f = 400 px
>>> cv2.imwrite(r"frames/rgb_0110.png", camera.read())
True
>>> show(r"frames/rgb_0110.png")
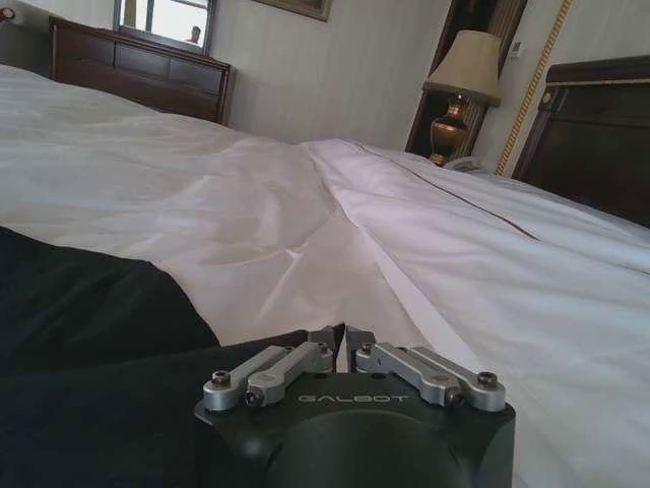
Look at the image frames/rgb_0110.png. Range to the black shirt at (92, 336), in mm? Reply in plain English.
The camera sees the black shirt at (92, 336) at a depth of 237 mm.
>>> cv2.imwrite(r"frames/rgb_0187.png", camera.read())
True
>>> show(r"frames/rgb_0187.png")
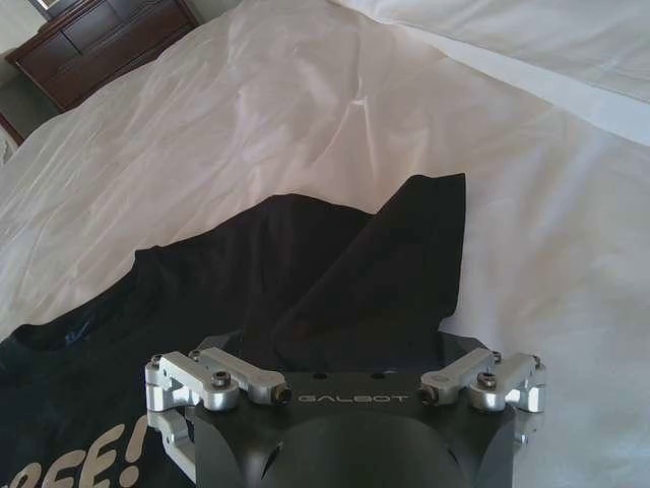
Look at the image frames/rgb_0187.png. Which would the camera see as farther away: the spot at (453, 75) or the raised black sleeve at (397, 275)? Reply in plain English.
Looking at the spot at (453, 75) and the raised black sleeve at (397, 275), the one further back is the spot at (453, 75).
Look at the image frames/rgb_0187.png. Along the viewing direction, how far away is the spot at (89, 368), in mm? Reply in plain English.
The distance between the lens and the spot at (89, 368) is 380 mm.
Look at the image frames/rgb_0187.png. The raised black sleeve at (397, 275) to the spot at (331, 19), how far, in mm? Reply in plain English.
The direct distance between the raised black sleeve at (397, 275) and the spot at (331, 19) works out to 646 mm.
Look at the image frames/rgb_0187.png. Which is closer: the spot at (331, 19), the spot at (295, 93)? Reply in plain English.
Of the spot at (331, 19) and the spot at (295, 93), the lower depth value goes to the spot at (295, 93).
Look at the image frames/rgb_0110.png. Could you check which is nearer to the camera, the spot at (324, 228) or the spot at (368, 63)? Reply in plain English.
Of the spot at (324, 228) and the spot at (368, 63), the one in front from the camera's view is the spot at (324, 228).
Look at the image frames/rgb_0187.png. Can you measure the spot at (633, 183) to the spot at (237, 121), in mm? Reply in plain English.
A straight line from the spot at (633, 183) to the spot at (237, 121) would be 512 mm long.
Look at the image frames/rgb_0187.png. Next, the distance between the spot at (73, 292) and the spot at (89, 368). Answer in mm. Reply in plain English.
The straight-line distance between the spot at (73, 292) and the spot at (89, 368) is 142 mm.
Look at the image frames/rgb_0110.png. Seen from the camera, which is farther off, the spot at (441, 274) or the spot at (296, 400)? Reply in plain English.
Ranking the spot at (441, 274) and the spot at (296, 400) by depth, the farther comes out as the spot at (441, 274).
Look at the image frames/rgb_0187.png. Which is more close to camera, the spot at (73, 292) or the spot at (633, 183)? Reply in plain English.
Of the spot at (633, 183) and the spot at (73, 292), the one nearer the lens is the spot at (633, 183).
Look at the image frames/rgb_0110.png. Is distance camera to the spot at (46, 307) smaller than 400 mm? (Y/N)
Y
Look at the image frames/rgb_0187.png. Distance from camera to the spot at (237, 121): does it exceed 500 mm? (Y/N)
Y
